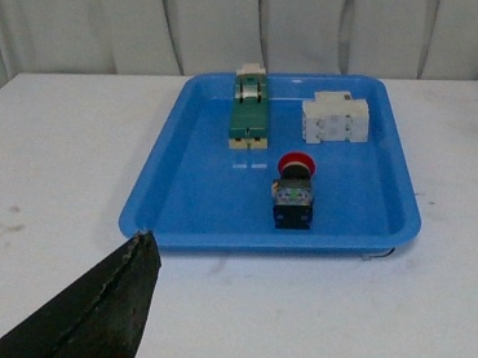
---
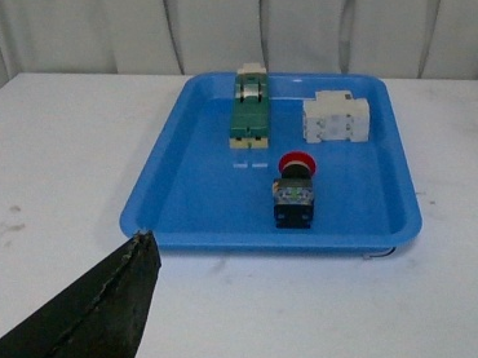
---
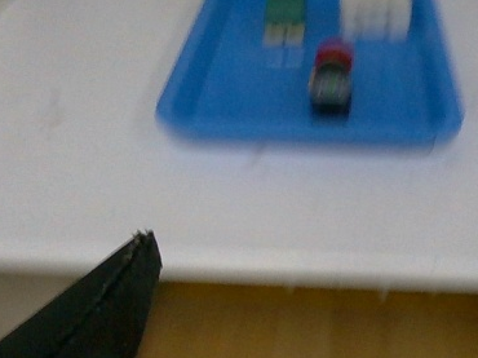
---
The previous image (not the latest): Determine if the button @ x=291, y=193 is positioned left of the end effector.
yes
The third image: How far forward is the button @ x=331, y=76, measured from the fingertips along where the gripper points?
0.354 m.
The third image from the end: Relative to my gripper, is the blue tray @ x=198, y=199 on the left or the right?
Looks like left.
